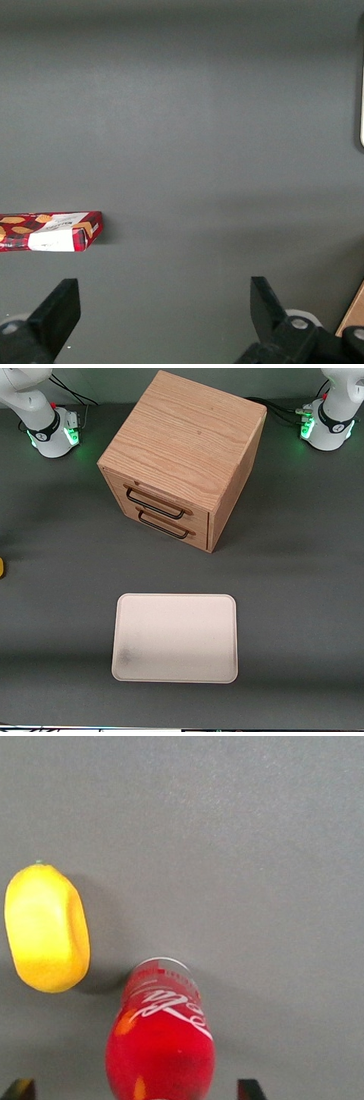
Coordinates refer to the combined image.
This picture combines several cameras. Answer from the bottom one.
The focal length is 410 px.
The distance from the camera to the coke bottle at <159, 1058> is 0.141 m.
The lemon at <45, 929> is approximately 0.047 m in width.
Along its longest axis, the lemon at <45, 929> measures 0.079 m.
